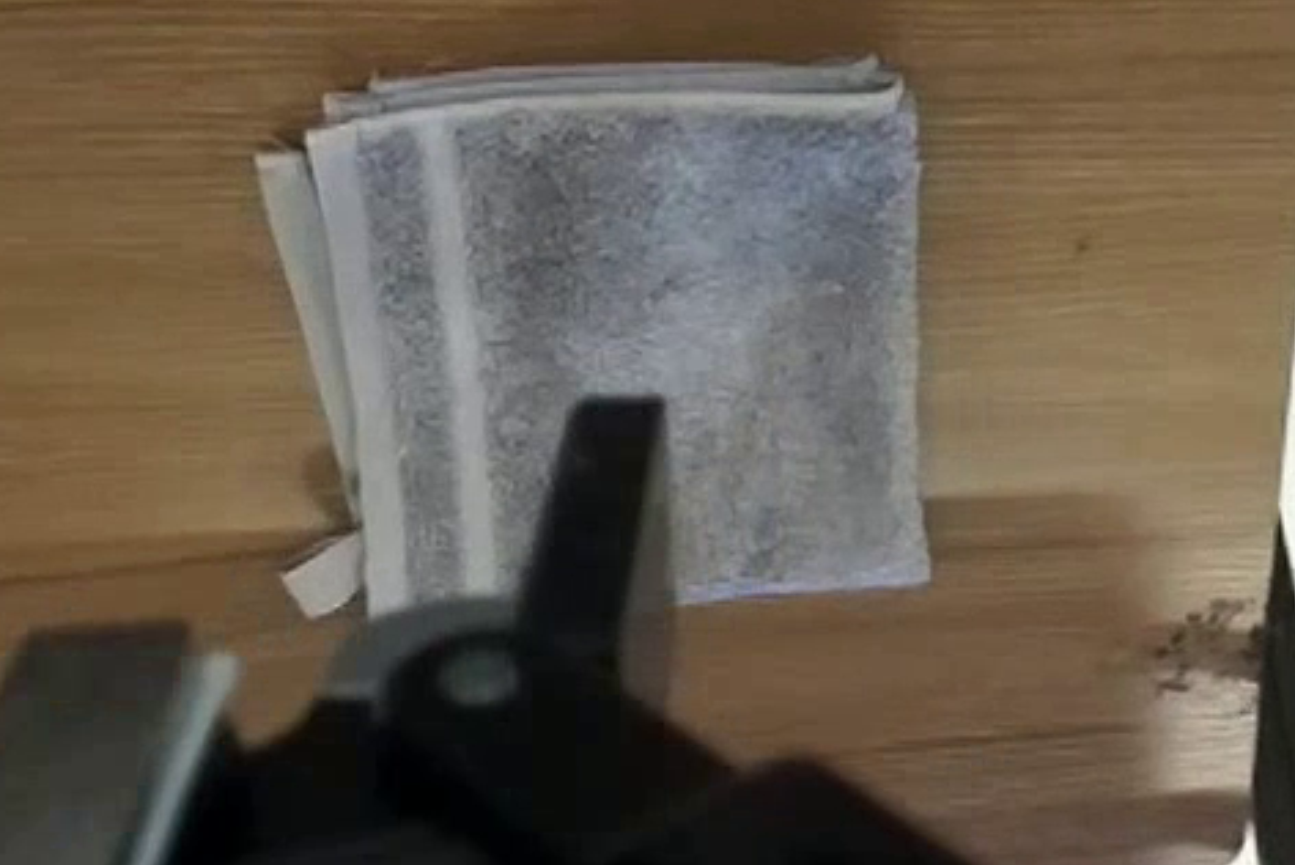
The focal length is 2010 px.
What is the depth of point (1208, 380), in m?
0.610
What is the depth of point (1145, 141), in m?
0.576
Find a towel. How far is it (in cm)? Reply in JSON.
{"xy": [747, 295], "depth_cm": 56.6}
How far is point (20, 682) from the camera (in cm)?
10.9
